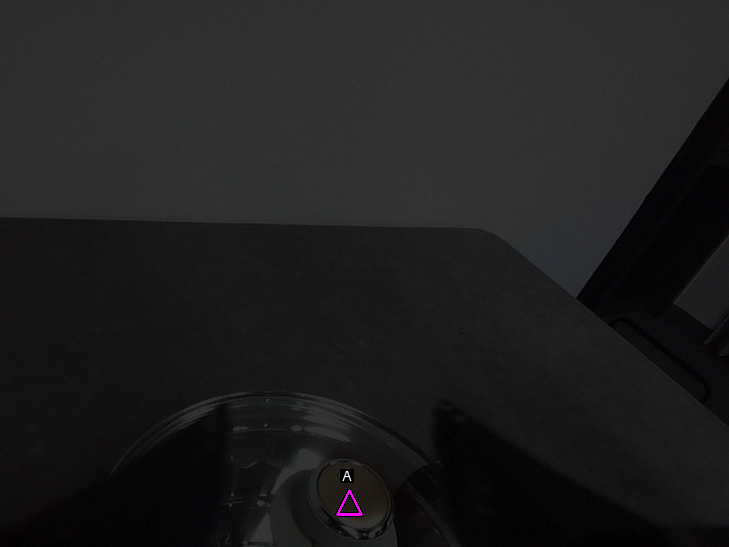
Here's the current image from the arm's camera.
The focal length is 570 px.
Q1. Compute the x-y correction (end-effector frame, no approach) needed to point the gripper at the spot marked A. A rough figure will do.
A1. right 1 centimeter, then down 12 centimeters

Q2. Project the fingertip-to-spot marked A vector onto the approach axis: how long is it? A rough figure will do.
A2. 11 centimeters

